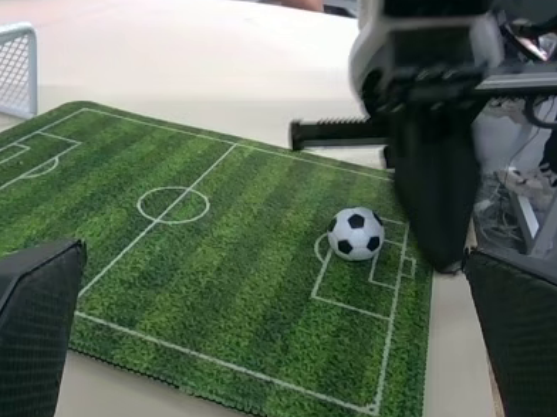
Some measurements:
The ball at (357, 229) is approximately 2.4cm in width.
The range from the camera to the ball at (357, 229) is 23.8cm.
